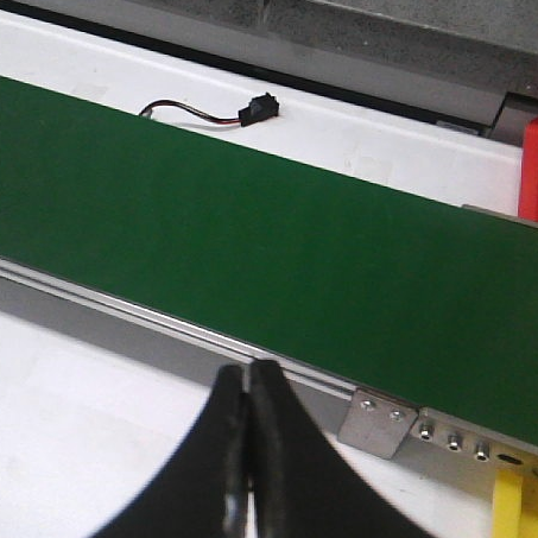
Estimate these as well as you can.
- How far are the fingers' ends from the green conveyor belt near x=436, y=304?
- The gap between the jaw tips and the green conveyor belt near x=436, y=304 is about 249 millimetres.
